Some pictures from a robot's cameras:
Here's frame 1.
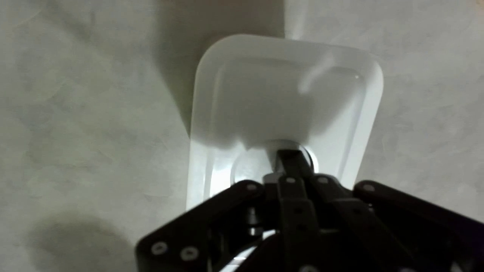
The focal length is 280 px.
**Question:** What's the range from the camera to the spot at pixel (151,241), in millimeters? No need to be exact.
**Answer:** 88 millimetres

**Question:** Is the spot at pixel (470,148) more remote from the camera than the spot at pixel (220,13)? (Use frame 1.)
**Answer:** yes

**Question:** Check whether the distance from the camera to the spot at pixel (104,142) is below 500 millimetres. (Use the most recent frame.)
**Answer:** yes

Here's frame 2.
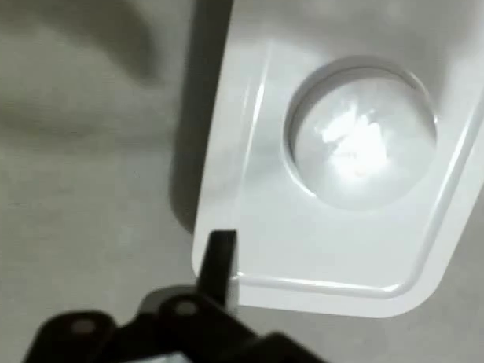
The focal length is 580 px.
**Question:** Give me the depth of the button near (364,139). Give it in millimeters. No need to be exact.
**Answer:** 198 millimetres

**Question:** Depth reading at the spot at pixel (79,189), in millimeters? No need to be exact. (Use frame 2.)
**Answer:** 246 millimetres

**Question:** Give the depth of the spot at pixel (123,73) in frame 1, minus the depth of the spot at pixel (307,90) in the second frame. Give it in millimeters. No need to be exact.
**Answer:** 90 millimetres

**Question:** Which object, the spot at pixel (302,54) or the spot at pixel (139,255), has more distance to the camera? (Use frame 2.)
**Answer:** the spot at pixel (139,255)

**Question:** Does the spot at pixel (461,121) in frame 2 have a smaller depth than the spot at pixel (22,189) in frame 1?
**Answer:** yes

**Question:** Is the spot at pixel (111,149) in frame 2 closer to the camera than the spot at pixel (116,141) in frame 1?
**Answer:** yes

